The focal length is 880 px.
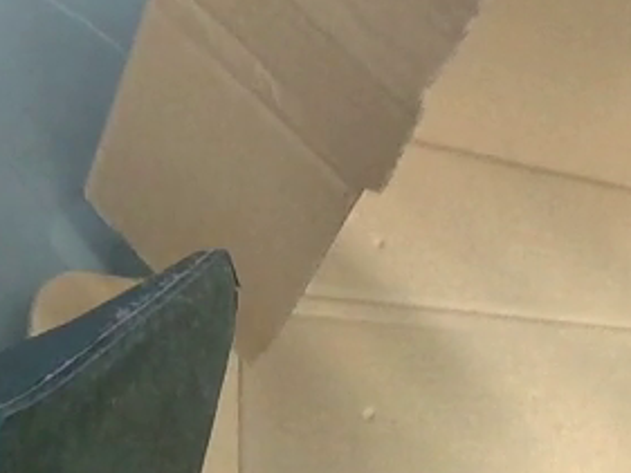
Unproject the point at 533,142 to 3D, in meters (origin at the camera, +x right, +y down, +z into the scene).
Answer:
(0.075, -0.032, 0.295)

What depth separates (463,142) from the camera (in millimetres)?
290

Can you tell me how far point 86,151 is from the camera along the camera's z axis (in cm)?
23.8

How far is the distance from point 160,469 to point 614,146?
22.9cm

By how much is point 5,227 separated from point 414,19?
0.412ft

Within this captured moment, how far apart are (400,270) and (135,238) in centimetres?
8.5

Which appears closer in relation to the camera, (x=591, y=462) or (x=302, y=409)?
(x=302, y=409)

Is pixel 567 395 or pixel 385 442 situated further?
pixel 567 395

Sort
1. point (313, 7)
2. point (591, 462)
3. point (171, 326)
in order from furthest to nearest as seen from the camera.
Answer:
point (591, 462) → point (313, 7) → point (171, 326)

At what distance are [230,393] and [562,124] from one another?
0.144 meters

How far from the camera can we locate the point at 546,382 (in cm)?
26.8

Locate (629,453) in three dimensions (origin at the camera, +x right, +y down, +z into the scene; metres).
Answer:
(0.099, 0.069, 0.270)

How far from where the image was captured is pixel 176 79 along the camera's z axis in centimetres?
18.0

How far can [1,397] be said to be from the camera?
93 mm

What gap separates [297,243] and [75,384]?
0.082m

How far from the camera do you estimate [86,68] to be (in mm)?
249

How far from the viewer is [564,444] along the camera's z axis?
26.1 centimetres

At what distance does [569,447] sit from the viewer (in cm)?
26.2

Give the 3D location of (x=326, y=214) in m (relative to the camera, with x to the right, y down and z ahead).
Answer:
(0.002, -0.004, 0.168)

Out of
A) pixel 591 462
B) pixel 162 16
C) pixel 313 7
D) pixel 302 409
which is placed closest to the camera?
pixel 313 7

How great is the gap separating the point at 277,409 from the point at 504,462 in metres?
0.069

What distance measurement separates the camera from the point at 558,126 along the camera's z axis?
28.9 centimetres

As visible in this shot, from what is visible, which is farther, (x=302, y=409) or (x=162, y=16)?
(x=302, y=409)
